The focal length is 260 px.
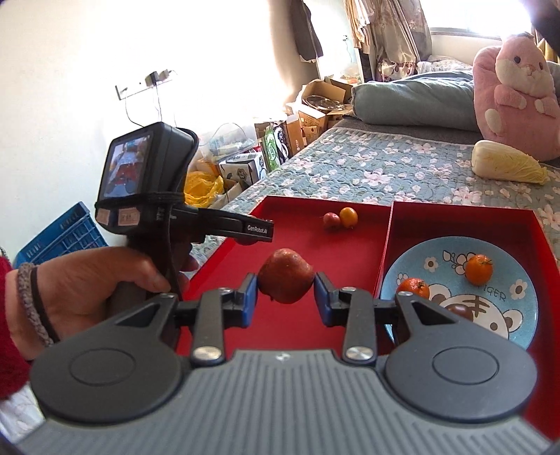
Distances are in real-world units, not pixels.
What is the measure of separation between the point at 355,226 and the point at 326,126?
70.40 inches

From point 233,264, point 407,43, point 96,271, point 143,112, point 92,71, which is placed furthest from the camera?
point 407,43

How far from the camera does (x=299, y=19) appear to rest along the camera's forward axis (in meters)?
1.82

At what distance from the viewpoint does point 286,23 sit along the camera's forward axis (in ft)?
6.02

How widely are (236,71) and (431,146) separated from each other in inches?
56.57

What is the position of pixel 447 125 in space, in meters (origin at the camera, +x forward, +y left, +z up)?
(0.677, -0.524, 0.288)

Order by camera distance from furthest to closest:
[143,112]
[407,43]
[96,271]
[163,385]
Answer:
[407,43] → [143,112] → [96,271] → [163,385]

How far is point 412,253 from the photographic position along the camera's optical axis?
1.009ft

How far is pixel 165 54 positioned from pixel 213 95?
0.43m

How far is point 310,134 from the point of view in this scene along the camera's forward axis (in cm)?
204.1

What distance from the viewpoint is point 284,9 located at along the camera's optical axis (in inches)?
69.33

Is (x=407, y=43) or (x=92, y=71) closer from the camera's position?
(x=92, y=71)

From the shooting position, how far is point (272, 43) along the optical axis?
1777 millimetres

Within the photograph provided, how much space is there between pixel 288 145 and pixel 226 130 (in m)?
0.60

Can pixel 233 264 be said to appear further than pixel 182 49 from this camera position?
No

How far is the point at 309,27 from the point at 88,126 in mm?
1932

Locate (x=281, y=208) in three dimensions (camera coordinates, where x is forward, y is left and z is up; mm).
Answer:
(496, 4, 14)

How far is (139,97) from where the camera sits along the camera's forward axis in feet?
3.65

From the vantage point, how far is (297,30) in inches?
74.82

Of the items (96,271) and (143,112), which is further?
(143,112)

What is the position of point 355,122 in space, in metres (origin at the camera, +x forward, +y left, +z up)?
(0.866, -0.254, 0.333)

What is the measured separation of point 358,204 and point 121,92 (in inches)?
50.32

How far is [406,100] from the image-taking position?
0.71 meters
